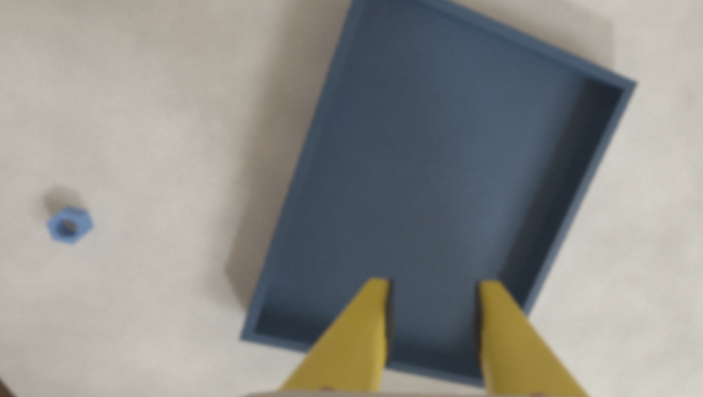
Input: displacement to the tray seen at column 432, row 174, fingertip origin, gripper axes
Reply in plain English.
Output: Move 0.1 centimetres left, 0.8 centimetres up and 8.8 centimetres forward.
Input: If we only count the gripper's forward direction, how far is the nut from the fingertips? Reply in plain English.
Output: Roughly 5.3 centimetres.
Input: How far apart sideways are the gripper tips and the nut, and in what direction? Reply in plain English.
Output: It's 14.9 centimetres left.
